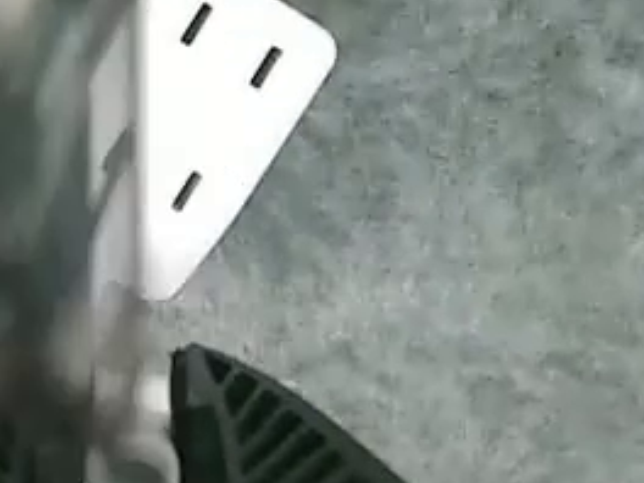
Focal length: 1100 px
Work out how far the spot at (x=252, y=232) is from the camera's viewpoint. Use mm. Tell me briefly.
Somewhere near 190 mm.
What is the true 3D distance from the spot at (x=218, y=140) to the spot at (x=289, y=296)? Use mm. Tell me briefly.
The distance is about 31 mm.
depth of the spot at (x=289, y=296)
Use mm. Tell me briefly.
The depth is 195 mm.
